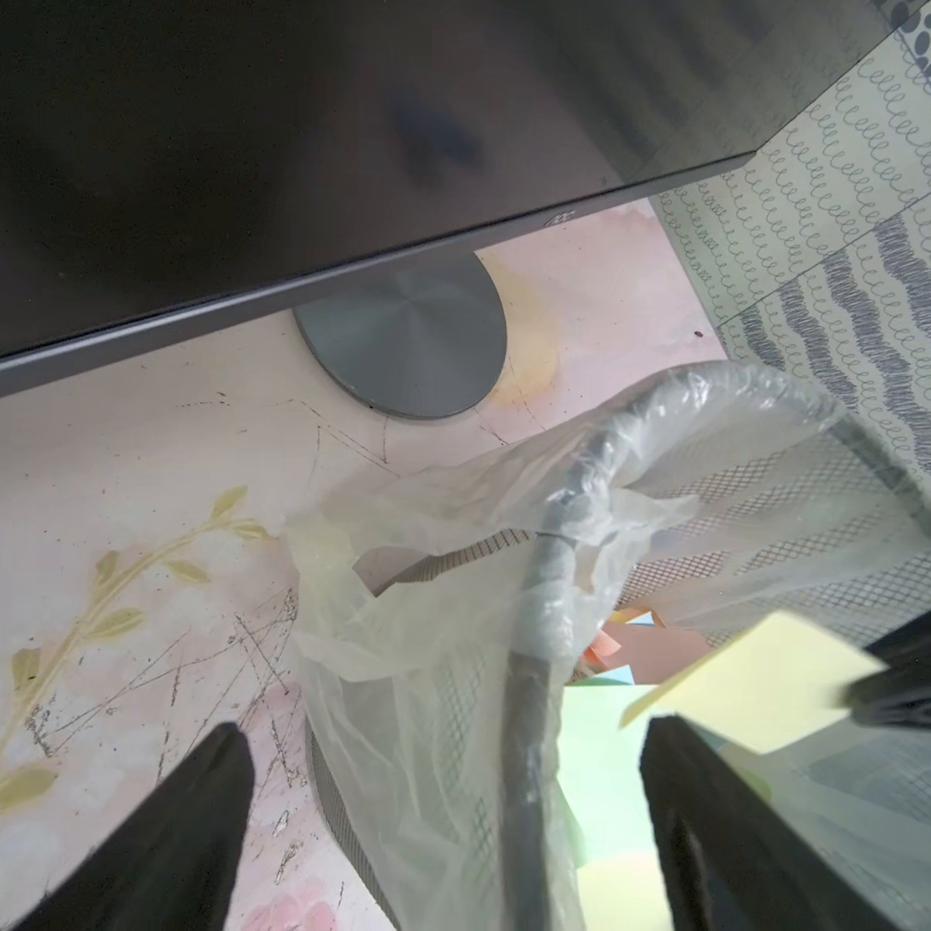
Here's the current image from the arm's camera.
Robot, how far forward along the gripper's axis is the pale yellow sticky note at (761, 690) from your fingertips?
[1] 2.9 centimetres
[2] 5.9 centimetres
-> [2] 5.9 centimetres
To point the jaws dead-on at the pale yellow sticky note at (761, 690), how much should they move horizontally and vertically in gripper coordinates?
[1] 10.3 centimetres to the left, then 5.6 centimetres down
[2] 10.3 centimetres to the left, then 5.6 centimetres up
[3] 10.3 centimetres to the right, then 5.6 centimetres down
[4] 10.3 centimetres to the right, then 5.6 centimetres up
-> [3] 10.3 centimetres to the right, then 5.6 centimetres down
